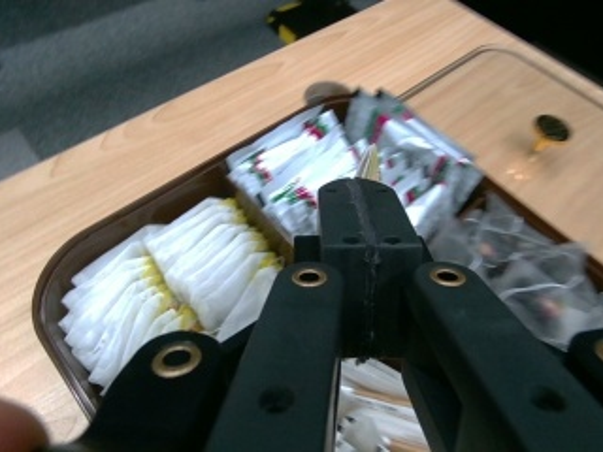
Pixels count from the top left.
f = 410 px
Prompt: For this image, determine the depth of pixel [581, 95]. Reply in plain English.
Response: Looking through the camera, pixel [581, 95] is about 41.3 cm away.

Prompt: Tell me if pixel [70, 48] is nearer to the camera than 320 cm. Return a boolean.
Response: true

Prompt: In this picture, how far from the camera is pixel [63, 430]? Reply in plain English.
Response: Pixel [63, 430] has a depth from the camera of 23.0 cm.

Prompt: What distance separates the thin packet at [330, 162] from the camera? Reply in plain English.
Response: From the lens, the thin packet at [330, 162] is about 27.1 cm away.

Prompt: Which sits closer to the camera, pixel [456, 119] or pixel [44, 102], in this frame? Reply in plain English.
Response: Between pixel [44, 102] and pixel [456, 119], the nearer to the camera turns out to be pixel [456, 119].

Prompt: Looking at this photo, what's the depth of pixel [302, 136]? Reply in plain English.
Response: Pixel [302, 136] appears at a camera distance of 27.7 cm.

